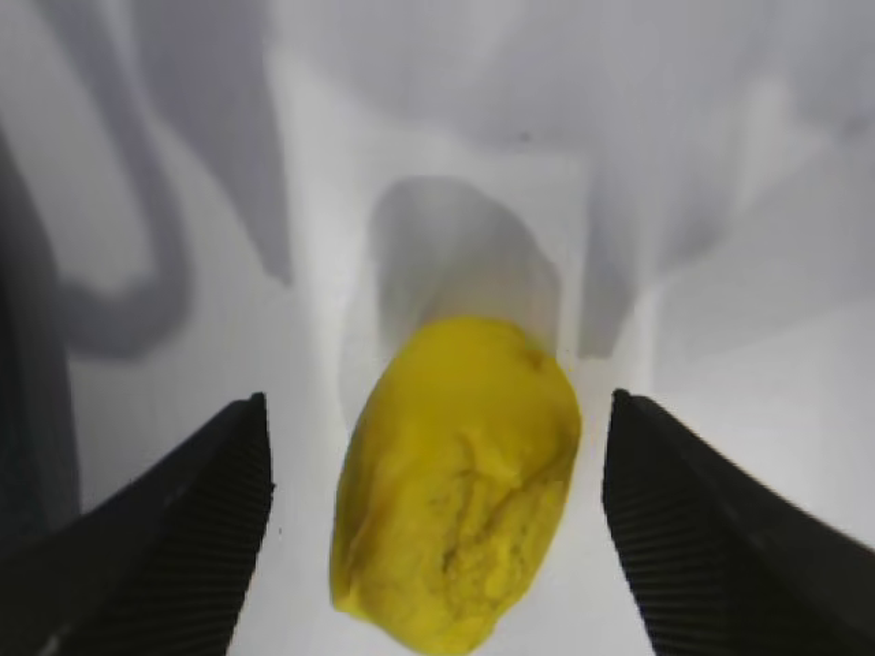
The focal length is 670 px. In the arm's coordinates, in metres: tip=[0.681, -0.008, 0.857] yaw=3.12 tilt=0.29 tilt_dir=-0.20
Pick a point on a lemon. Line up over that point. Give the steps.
Lemon: at (458, 477)
Spot straight below the gripper: (434, 443)
Error right in the picture ≈ 0.006 m
Error up in the picture ≈ -0.002 m
Picture right, in the arm's axes = (cos(yaw), sin(yaw)) = (cos(3.12), sin(3.12)) = (-1.000, 0.022)
Picture up, in the arm's axes = (-sin(yaw), cos(yaw)) = (-0.022, -1.000)
Move = error right × picture right + error up × picture up = 0.006 × (-1.000, 0.022) + (-0.002) × (-0.022, -1.000) = (-0.006, 0.002) m
Goal = tip + move = (0.681, -0.008) + (-0.006, 0.002) = (0.675, -0.006) m
Distance to move = √((-0.006)² + 0.002²) = 0.006 m
Lined up to begin with (within 0.02 m)? 0.006 < 0.02, so yes
